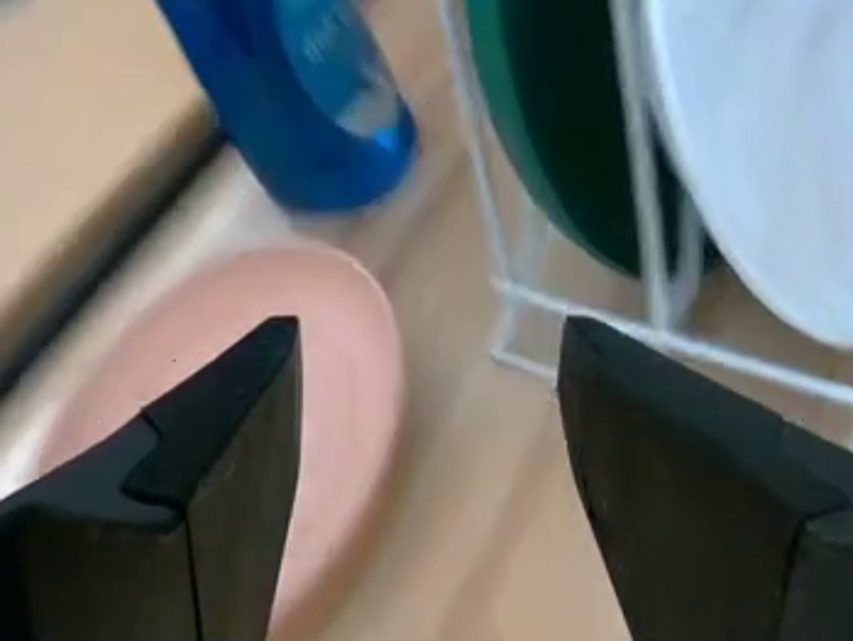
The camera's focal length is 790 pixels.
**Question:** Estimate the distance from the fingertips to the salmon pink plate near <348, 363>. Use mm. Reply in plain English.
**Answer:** roughly 261mm

